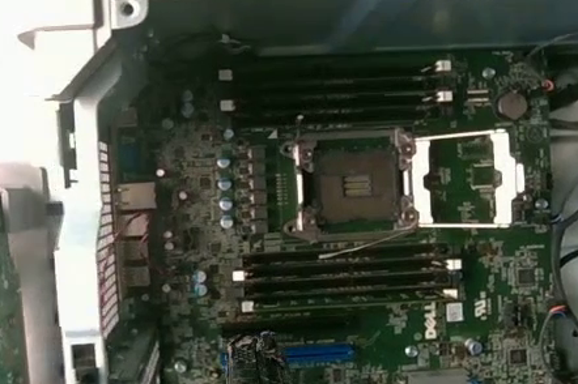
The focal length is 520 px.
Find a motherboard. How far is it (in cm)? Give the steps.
Pixel: (347, 208)
Edges: (115, 254), (548, 250)
Span in the image = √((548 − 115)² + (254 − 250)²) = 433 px
True span ≈ 30.5 cm
Distance from the camera = focal length × true span ÷ span in the image = 520 × 30.5 ÷ 433 = 36.6 cm
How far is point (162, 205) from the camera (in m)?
0.356
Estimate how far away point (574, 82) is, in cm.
37.8
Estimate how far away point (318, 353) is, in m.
0.360
